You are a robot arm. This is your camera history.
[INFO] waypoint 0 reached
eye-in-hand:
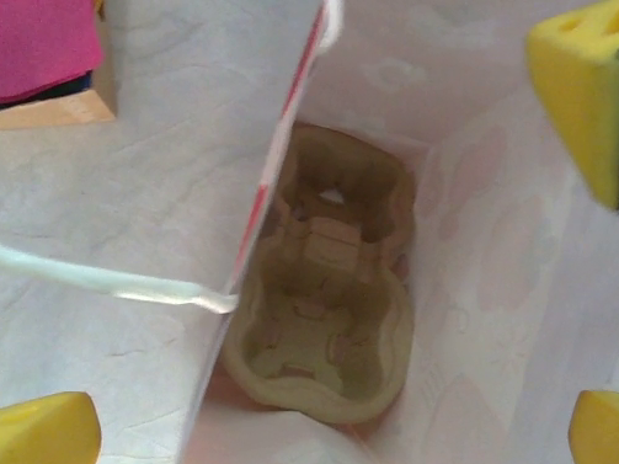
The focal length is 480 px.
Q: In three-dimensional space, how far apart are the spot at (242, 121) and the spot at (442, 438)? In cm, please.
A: 27.8 cm
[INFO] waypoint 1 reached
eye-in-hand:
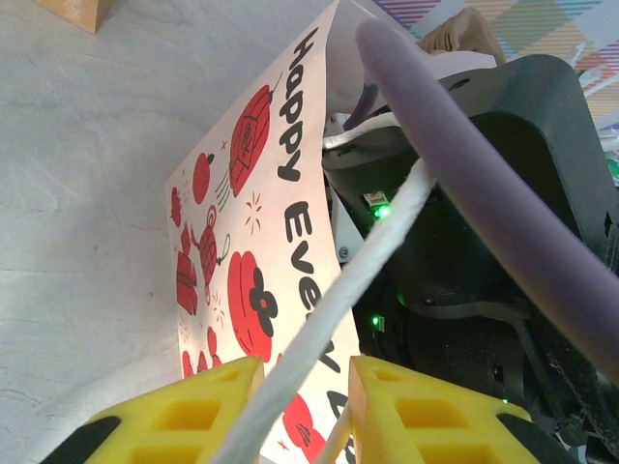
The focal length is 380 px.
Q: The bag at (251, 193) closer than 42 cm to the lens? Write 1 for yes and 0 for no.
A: 1
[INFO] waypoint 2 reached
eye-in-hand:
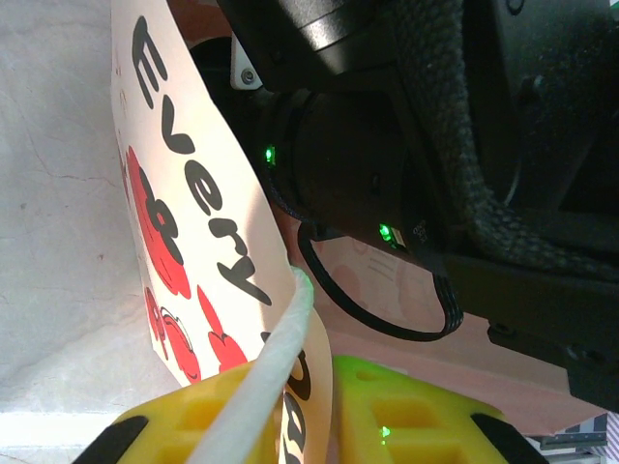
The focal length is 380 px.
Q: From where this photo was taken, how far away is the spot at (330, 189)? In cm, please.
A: 10.6 cm
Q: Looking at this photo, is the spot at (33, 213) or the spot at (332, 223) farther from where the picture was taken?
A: the spot at (33, 213)
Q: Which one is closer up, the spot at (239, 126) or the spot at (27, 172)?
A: the spot at (239, 126)
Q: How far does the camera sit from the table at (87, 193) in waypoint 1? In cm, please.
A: 32.3 cm
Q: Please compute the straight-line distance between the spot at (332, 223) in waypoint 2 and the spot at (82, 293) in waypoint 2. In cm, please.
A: 23.9 cm
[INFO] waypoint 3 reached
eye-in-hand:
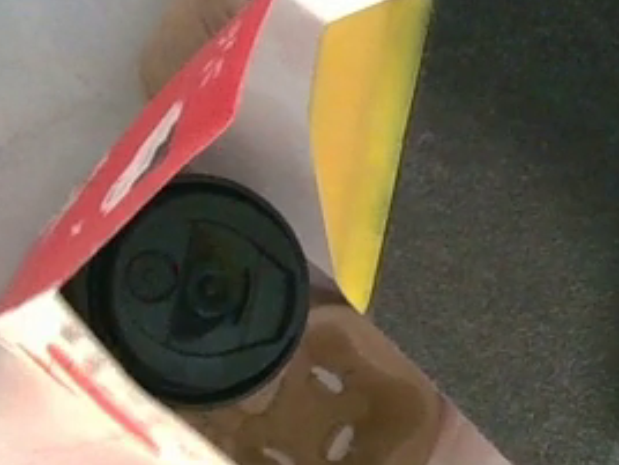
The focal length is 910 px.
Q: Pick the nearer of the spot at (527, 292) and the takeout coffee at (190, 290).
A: the spot at (527, 292)
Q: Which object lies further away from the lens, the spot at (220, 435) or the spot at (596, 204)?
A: the spot at (220, 435)
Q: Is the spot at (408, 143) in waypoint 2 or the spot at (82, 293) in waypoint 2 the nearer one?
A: the spot at (408, 143) in waypoint 2
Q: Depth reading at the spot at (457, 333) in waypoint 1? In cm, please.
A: 14.0 cm
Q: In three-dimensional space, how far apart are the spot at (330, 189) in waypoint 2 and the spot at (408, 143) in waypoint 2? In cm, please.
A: 3.3 cm
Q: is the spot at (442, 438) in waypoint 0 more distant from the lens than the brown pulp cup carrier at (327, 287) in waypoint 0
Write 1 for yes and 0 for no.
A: 0
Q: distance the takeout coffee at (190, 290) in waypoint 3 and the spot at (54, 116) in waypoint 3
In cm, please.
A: 20.3 cm
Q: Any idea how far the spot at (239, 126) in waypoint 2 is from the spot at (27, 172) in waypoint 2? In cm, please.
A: 20.1 cm
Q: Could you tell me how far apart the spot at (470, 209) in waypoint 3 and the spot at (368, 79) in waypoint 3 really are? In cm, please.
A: 1.9 cm
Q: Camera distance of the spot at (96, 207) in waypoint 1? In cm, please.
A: 32.5 cm
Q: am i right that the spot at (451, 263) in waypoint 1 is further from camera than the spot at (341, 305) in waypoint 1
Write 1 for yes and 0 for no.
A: 1
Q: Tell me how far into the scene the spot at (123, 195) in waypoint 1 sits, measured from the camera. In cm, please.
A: 33.9 cm
